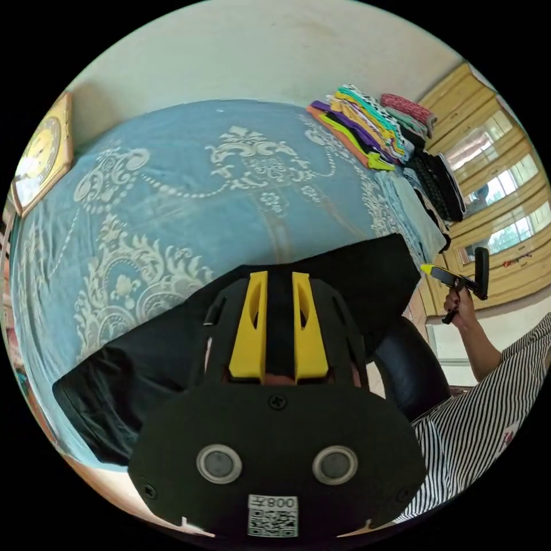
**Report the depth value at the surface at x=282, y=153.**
0.520 metres

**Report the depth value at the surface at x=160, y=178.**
0.347 metres

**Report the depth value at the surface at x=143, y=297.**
0.284 metres

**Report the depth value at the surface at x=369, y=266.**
0.497 metres

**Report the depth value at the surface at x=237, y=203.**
0.408 metres

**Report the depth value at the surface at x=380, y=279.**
0.500 metres

